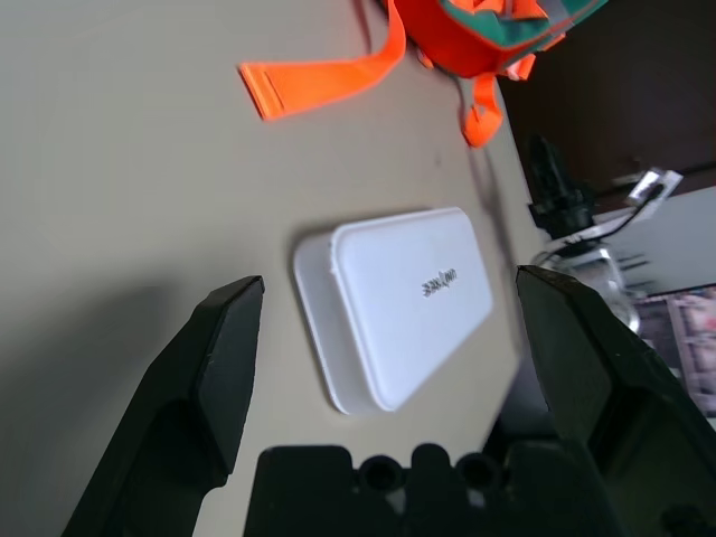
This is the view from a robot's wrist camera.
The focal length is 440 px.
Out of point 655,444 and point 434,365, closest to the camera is point 655,444.
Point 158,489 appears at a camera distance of 7.1 centimetres.
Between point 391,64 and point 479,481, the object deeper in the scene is point 391,64.
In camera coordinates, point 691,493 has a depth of 6.3 centimetres.
